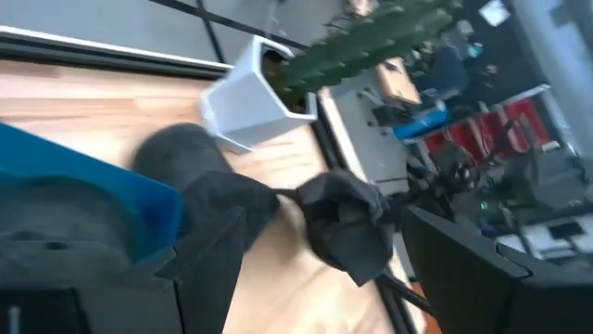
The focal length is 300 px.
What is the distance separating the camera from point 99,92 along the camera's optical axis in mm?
375

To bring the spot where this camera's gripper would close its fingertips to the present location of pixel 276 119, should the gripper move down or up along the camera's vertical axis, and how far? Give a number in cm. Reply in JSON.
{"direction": "up", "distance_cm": 9.1}

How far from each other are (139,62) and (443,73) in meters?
3.734

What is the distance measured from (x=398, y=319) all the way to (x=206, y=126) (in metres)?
0.627

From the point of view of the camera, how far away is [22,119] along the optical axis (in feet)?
1.000

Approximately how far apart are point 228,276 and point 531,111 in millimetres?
4815

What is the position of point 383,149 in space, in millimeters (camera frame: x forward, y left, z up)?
(3781, -1061, 252)

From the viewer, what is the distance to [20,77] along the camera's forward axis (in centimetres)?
31.6

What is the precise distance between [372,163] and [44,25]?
9.531 feet

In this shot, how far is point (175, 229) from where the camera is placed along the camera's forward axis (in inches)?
12.93

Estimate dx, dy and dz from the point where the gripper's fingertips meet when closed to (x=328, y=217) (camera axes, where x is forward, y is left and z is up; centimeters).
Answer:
(34.4, -3.4, -5.3)

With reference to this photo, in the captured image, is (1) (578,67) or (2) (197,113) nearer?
(2) (197,113)

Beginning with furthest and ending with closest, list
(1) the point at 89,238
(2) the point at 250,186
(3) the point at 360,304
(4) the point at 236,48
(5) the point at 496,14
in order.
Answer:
(5) the point at 496,14 > (4) the point at 236,48 > (3) the point at 360,304 > (2) the point at 250,186 > (1) the point at 89,238

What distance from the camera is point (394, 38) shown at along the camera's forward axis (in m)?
0.346

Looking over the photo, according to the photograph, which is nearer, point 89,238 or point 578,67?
point 89,238

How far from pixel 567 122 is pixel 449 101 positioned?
1.349m

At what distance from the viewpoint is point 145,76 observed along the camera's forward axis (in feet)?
1.423

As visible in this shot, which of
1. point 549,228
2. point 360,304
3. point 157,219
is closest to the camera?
point 157,219

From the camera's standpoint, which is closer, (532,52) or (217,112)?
(217,112)

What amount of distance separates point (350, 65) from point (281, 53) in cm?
13.8

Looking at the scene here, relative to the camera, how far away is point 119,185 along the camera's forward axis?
31.3 centimetres

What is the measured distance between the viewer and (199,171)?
38.9 centimetres

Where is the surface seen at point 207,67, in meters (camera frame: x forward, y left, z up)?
(0.514, 0.158, 0.176)

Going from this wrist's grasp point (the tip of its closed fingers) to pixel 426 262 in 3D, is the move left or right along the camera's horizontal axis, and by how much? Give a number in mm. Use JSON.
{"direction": "right", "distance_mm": 28}

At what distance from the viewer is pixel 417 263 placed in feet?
0.314

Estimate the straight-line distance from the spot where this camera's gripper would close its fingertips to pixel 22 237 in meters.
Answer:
0.230

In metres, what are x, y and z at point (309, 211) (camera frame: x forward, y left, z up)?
(0.472, -0.017, -0.065)
